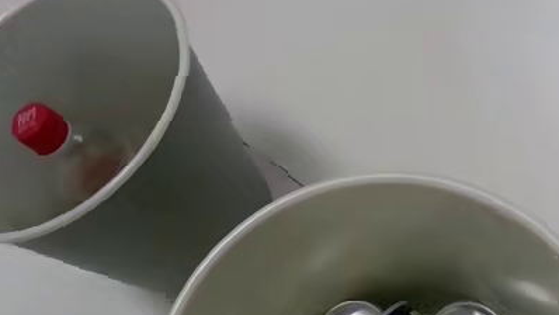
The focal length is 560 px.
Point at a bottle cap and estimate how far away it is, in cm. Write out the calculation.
Position in the image: (37, 128)
Opposite edges: (27, 147), (52, 109)
Size in pixels = √((52 - 27)² + (147 - 109)²) = 45 px
True size ≈ 3.1 cm
Distance from the camera = focal length · true size / size in pixels = 560 · 3.1 / 45 = 38.6 cm
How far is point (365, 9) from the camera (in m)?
0.618
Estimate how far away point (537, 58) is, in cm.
53.0
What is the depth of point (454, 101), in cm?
53.4
